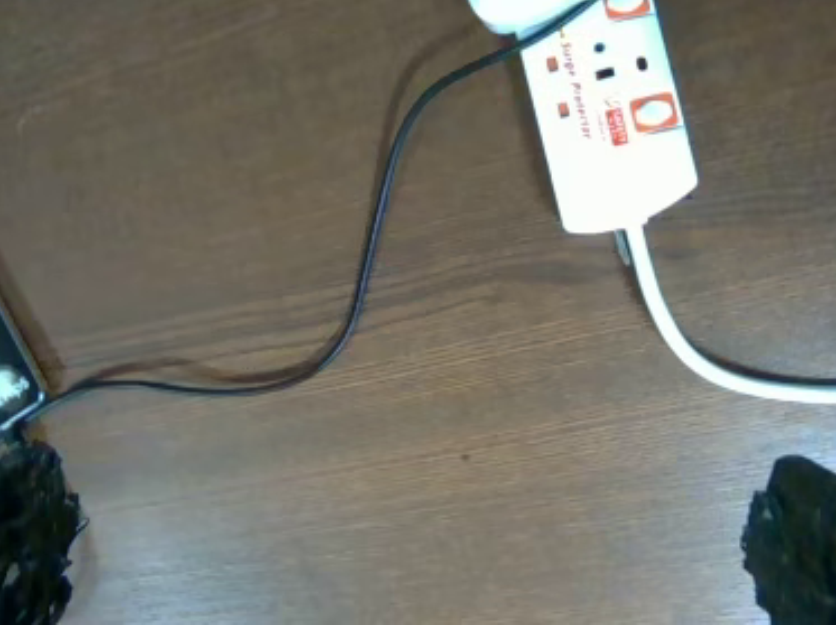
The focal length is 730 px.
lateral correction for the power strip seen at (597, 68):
3.2 inches right
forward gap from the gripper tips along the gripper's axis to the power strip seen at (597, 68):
10.5 inches
